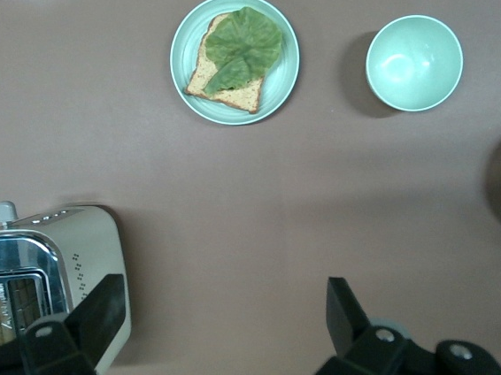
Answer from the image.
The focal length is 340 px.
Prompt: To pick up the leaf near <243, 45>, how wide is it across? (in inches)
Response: Side to side, the width of the leaf near <243, 45> is about 4.5 in.

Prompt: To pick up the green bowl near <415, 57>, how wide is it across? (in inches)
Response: Side to side, the width of the green bowl near <415, 57> is about 5.3 in.

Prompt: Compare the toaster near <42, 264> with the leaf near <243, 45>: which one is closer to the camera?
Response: From the camera's viewpoint, the closer of the toaster near <42, 264> and the leaf near <243, 45> is the toaster.

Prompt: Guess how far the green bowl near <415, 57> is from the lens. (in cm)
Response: In camera coordinates, the green bowl near <415, 57> has a depth of 52.5 cm.

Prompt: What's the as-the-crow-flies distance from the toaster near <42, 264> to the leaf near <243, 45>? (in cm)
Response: The distance separating the toaster near <42, 264> and the leaf near <243, 45> is roughly 40.6 cm.

